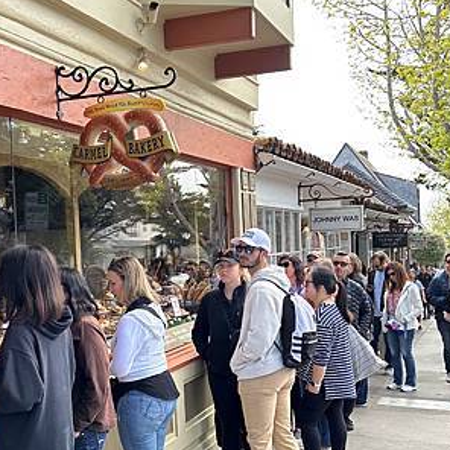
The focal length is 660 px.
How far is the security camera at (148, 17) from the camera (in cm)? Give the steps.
Opposite edges: (149, 1), (141, 31)
Actual span ≈ 27.3 cm
Apparent span = √((149 − 141)² + (31 − 1)²) = 31 px
Distance from the camera = focal length × actual span / apparent span = 660 × 27.3 / 31 = 581.2 cm
